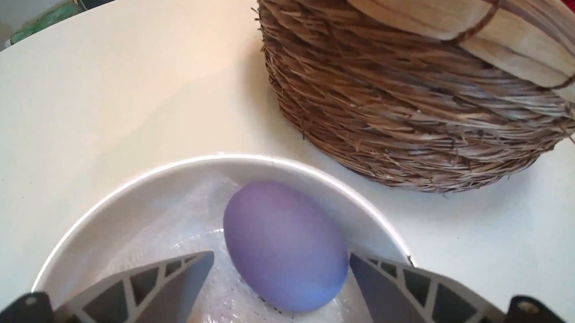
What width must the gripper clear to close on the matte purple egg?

54 mm.

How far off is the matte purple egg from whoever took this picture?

108 mm.

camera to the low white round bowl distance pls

108 mm.

